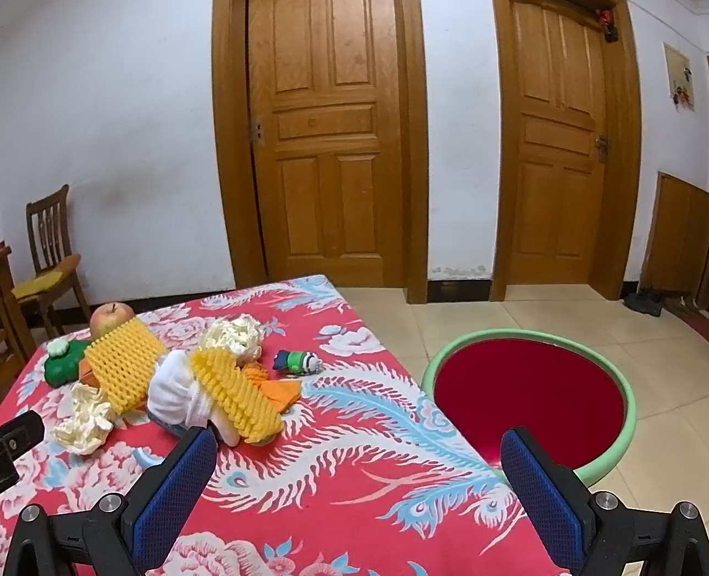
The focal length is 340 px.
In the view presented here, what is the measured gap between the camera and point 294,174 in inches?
68.82

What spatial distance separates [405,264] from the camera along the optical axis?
1796mm

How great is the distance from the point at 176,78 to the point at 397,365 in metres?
1.73

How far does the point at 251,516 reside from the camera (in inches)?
7.03

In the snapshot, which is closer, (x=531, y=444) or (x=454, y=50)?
(x=531, y=444)

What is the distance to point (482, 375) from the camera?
42.4 cm

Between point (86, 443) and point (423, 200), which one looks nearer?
point (86, 443)

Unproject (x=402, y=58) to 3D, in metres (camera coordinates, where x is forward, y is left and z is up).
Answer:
(1.396, -0.227, 1.158)

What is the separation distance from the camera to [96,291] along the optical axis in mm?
1678

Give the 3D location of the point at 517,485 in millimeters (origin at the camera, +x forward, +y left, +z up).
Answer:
(85, -52, -61)

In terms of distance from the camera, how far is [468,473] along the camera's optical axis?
0.20 metres

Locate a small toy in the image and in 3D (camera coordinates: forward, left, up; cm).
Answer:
[298, 363], at (31.8, 5.5, -7.2)

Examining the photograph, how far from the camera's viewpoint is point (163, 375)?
0.688 ft

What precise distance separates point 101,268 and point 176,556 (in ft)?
6.79

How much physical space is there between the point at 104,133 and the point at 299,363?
1.91m

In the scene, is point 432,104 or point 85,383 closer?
point 85,383

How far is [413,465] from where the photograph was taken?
214mm

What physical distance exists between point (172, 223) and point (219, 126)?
1.806ft
